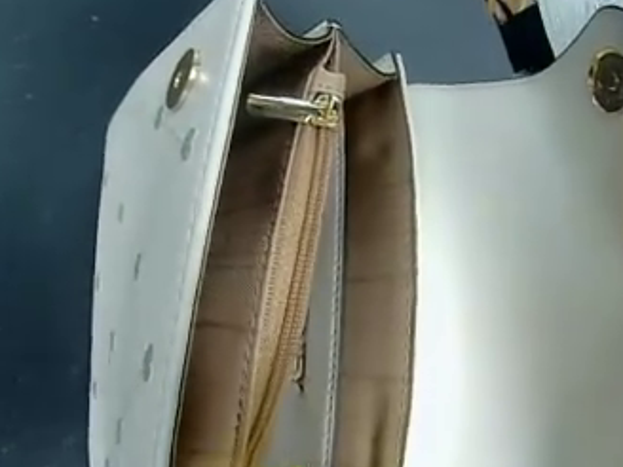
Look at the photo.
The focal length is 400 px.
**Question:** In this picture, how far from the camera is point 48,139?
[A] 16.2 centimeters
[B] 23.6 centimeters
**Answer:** A

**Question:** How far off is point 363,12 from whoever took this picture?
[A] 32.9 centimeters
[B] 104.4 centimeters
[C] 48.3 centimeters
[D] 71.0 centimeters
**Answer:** A

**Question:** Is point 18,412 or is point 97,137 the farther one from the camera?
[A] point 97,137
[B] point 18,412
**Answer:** A

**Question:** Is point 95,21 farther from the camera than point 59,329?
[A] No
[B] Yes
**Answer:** B

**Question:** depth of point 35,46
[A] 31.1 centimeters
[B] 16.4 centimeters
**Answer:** B

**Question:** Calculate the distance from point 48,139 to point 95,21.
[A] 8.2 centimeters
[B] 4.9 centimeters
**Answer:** A

